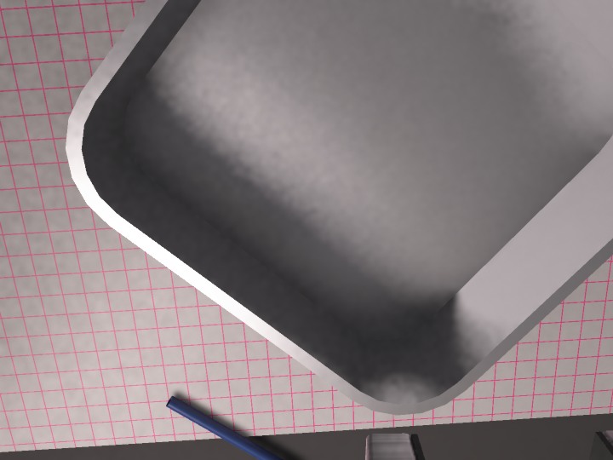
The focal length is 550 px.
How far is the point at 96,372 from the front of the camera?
9.89 inches

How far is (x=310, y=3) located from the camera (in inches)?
7.89

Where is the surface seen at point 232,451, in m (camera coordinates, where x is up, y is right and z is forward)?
(-0.109, -0.037, 0.271)

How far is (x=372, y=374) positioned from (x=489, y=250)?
73 mm

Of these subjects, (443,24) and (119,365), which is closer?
(443,24)

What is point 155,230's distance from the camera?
0.186 m

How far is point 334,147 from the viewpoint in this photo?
21.8 centimetres

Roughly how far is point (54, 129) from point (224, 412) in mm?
147

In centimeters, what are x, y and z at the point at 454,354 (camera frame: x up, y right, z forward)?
(-4.8, 5.7, 21.3)

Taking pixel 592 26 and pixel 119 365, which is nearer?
pixel 592 26

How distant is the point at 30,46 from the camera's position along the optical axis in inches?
8.07

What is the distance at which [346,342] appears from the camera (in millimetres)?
230

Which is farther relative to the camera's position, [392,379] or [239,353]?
[239,353]

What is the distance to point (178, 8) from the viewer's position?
17.6cm

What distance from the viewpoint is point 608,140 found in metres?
0.220

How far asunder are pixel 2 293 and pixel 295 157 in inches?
5.52

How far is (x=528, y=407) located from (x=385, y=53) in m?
0.180
